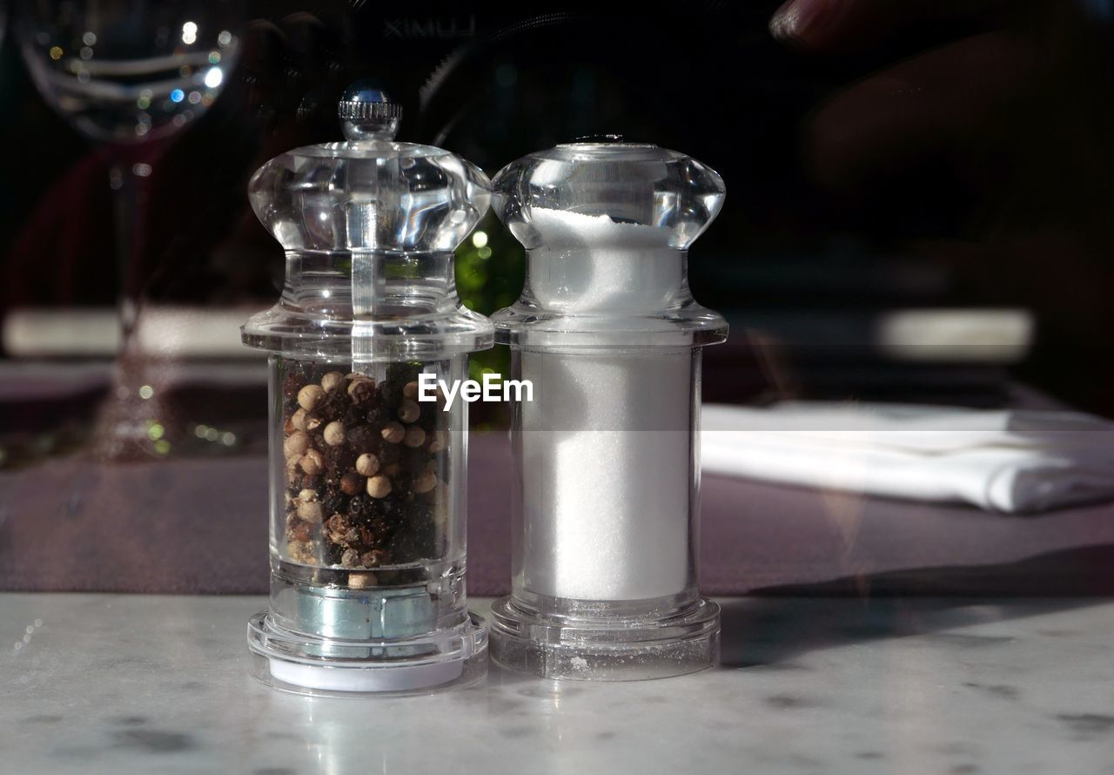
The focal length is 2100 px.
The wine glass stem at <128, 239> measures 0.8 cm across.
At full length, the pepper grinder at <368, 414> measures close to 13.6 cm.
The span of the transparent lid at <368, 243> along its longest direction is 6.2 cm.
